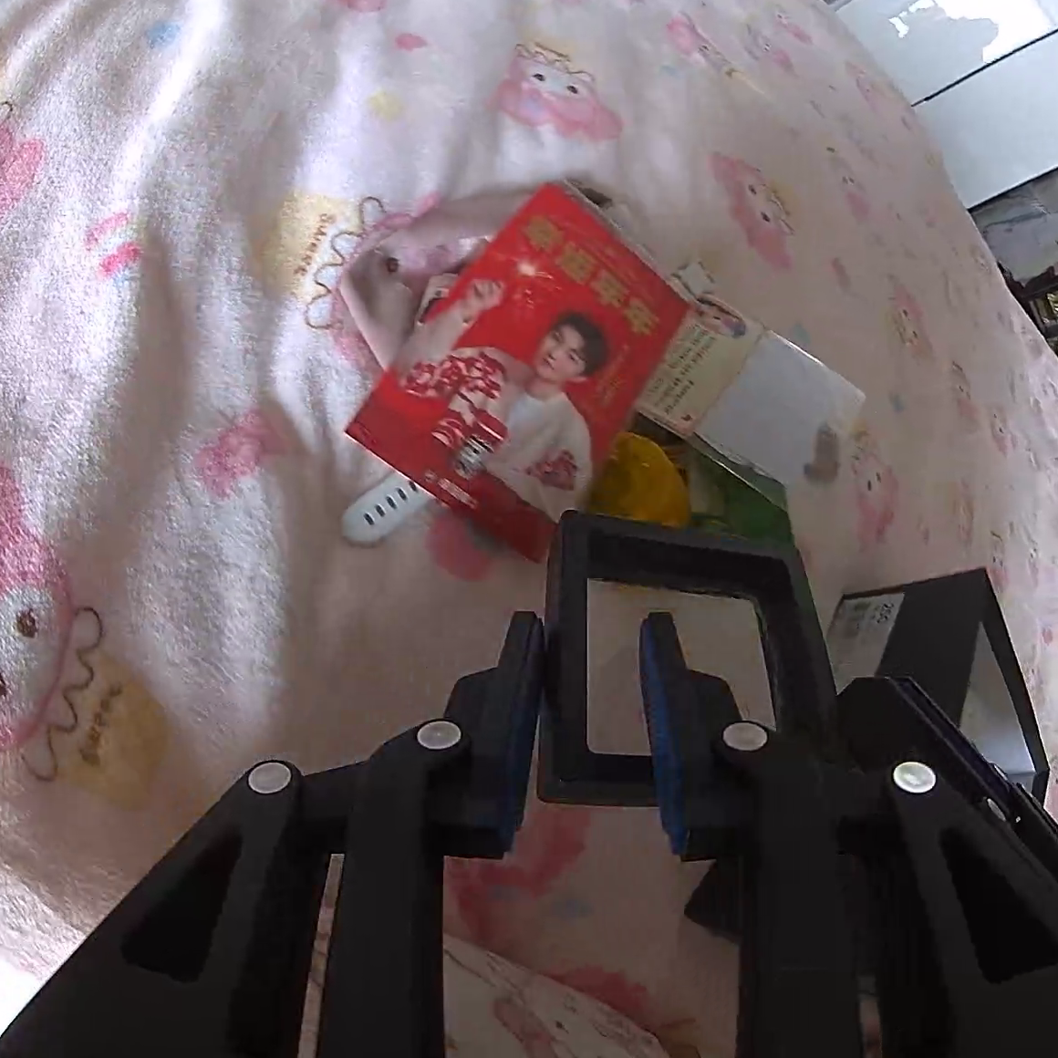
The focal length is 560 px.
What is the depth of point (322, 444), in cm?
17.5
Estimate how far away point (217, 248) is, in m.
0.153
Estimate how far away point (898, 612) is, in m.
0.275
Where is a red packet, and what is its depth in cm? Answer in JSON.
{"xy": [505, 400], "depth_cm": 19.8}
